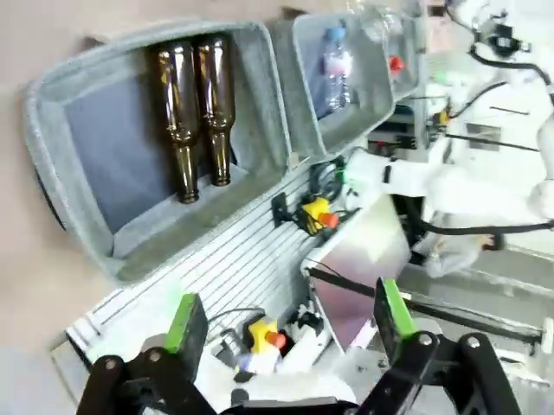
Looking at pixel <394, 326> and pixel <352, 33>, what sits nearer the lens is pixel <394, 326>.
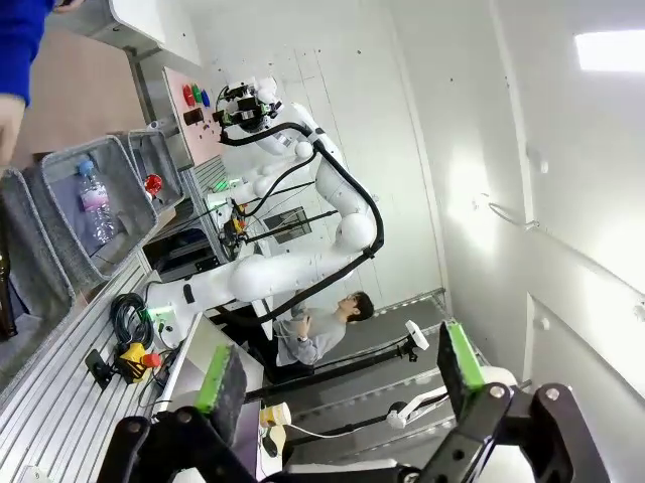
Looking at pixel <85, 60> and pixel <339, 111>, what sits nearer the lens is pixel <85, 60>.
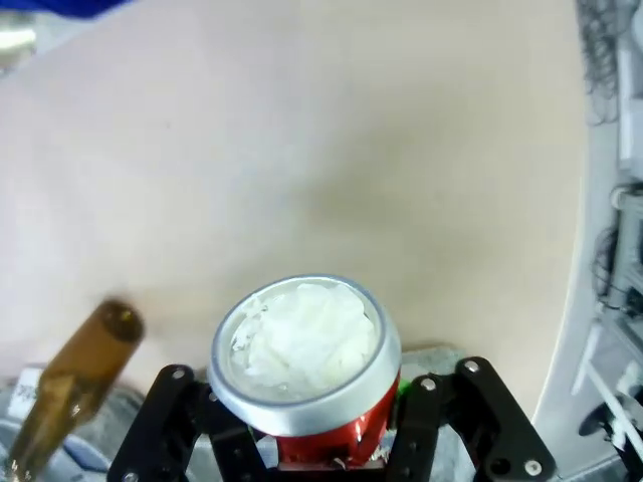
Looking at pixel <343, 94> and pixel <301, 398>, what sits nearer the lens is pixel <301, 398>.
